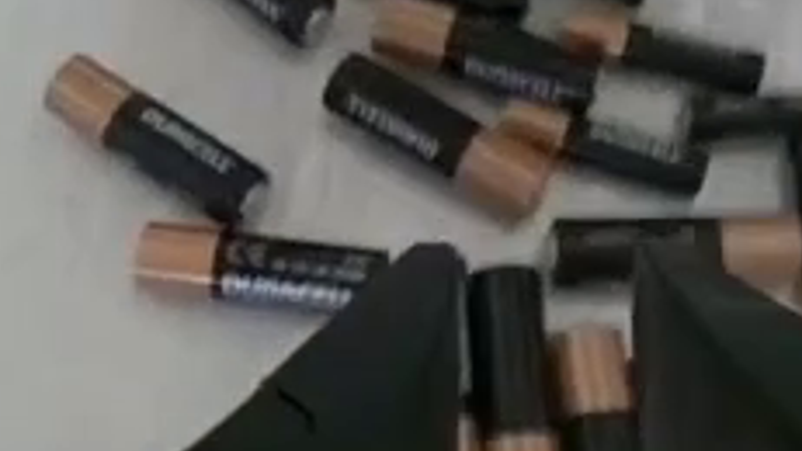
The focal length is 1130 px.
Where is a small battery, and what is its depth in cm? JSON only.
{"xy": [102, 105], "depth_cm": 22.6}
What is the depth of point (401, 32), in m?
0.24
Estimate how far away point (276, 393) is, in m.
0.07
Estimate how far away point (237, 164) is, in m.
0.22
